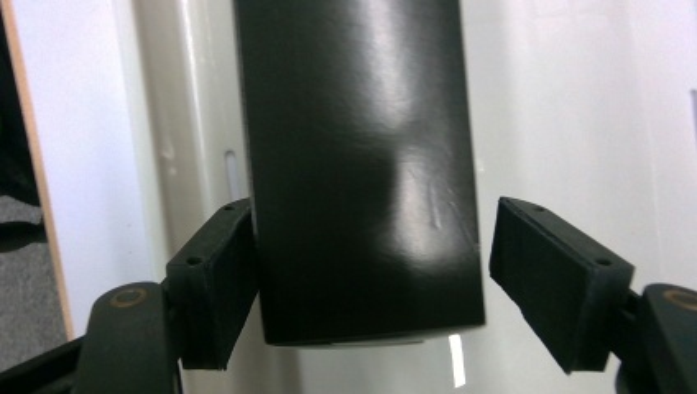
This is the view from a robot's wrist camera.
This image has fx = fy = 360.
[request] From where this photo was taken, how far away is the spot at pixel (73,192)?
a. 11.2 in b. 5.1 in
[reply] b.
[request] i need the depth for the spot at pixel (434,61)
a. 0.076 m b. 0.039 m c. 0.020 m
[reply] a.
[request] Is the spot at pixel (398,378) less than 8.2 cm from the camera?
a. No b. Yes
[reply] a.
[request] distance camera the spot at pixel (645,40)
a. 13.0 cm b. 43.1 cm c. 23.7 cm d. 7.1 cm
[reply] a.
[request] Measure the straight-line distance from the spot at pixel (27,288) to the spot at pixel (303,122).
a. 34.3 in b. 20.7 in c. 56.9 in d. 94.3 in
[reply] a.
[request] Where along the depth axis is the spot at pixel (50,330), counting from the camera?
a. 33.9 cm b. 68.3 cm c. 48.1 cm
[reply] b.
